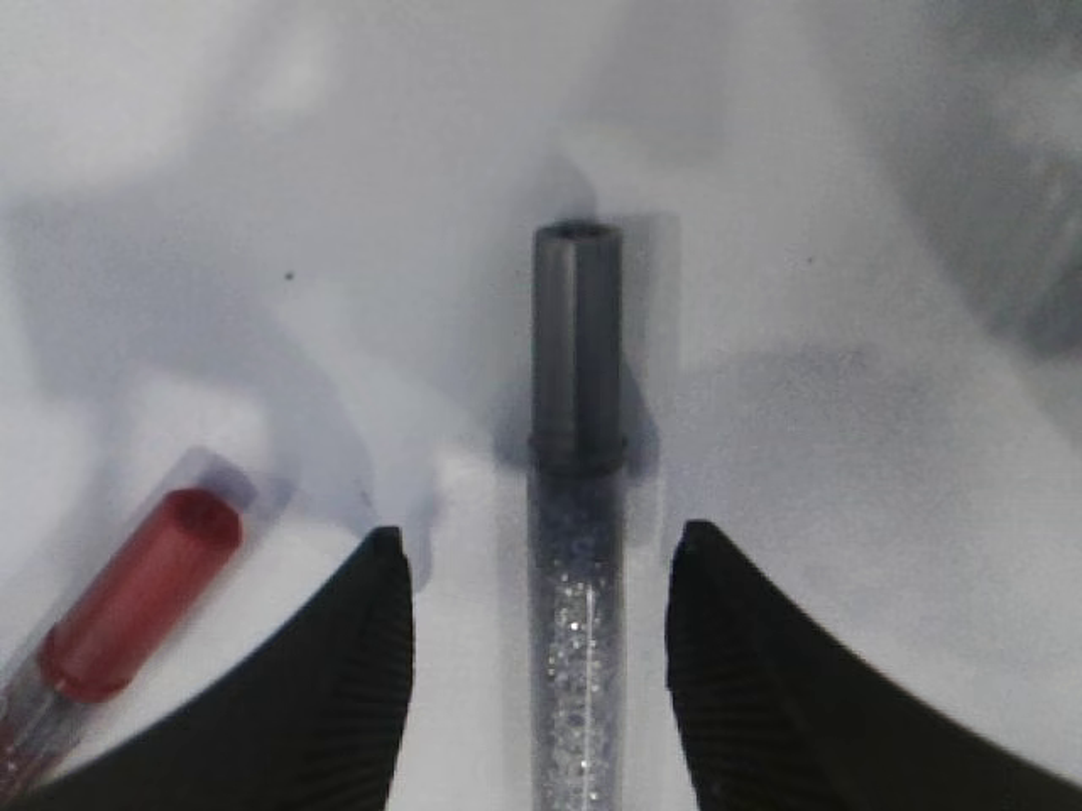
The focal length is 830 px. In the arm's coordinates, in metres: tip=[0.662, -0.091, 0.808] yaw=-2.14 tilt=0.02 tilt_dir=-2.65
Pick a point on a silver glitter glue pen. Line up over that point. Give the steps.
Silver glitter glue pen: at (577, 480)
Where the gripper would land: (536, 547)
Error right in the picture: about 0.005 m
Error up in the picture: about 0.014 m
Picture right, in the arm's axes = (cos(yaw), sin(yaw)) = (cos(-2.14), sin(-2.14)) = (-0.539, -0.842)
Picture up, in the arm's axes = (-sin(yaw), cos(yaw)) = (0.842, -0.539)
Move = error right * picture right + error up * picture up = 0.005 * (-0.539, -0.842) + 0.014 * (0.842, -0.539) = (0.009, -0.012) m
Target = tip + move = (0.662, -0.091) + (0.009, -0.012) = (0.671, -0.103) m
Distance to move = sqrt(0.009^2 + (-0.012)^2) = 0.015 m
Lined up already (within 0.02 m)? 0.015 < 0.02, so yes
